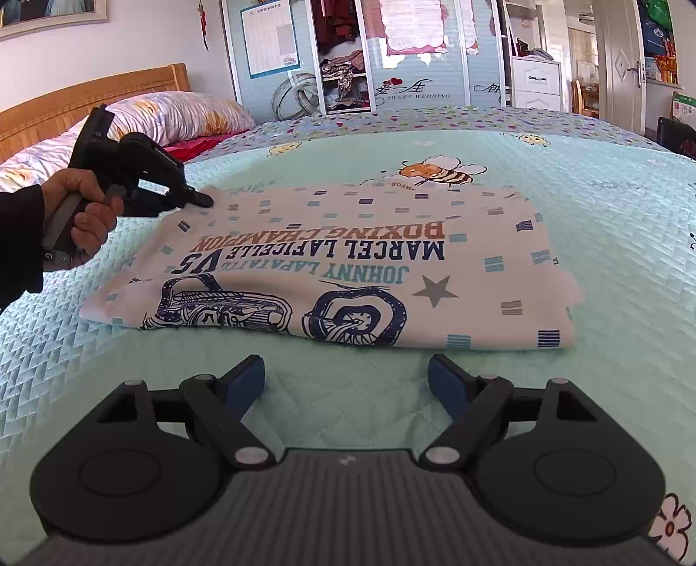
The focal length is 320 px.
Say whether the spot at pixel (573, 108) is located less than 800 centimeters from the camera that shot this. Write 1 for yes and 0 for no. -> 1
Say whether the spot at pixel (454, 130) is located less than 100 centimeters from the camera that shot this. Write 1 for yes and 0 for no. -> 1
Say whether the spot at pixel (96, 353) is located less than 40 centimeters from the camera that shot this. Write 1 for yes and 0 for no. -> 1
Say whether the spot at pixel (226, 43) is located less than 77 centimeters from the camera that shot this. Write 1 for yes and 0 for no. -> 0
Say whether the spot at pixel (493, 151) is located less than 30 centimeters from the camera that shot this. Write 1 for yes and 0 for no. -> 0
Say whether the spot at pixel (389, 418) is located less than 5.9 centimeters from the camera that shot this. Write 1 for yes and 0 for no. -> 0
